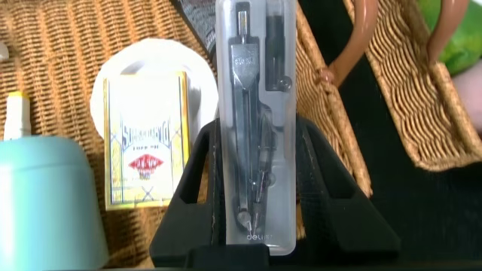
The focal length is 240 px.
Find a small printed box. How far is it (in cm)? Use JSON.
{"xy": [146, 132], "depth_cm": 17.5}
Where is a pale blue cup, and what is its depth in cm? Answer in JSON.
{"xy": [53, 236], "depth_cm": 14.9}
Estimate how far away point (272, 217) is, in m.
0.12
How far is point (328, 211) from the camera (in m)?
0.07
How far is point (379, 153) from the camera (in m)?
0.24
